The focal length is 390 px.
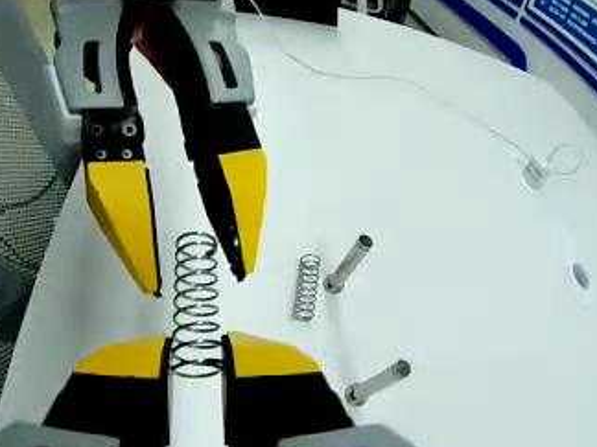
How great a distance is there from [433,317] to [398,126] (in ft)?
0.898

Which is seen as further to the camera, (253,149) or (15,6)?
(15,6)

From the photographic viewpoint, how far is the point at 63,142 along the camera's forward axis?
298 millimetres

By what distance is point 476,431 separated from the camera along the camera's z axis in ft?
0.836

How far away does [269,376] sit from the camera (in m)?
0.090

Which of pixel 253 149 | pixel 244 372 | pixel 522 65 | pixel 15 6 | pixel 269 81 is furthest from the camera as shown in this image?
pixel 522 65

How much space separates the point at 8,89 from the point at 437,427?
0.424 metres

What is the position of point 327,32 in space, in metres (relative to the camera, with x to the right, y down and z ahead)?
(0.066, -0.344, 0.651)

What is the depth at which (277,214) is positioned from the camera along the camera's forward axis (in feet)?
1.088

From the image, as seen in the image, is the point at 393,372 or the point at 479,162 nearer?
the point at 393,372

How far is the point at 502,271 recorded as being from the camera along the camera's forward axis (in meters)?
0.378

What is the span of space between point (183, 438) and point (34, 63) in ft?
0.994

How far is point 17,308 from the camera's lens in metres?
0.255

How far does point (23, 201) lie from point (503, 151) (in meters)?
0.639

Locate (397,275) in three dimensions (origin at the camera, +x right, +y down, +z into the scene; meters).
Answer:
(0.087, 0.046, 0.331)

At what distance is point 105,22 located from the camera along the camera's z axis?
132 mm

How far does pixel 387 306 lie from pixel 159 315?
175 mm

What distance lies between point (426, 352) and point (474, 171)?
0.938 ft

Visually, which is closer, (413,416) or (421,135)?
(413,416)

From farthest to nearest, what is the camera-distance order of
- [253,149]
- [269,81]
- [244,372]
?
1. [269,81]
2. [253,149]
3. [244,372]

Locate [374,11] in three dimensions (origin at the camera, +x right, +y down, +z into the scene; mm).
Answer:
(559, -1309, 2202)

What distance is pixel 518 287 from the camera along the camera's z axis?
14.56 inches

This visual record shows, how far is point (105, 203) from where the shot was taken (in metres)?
0.127
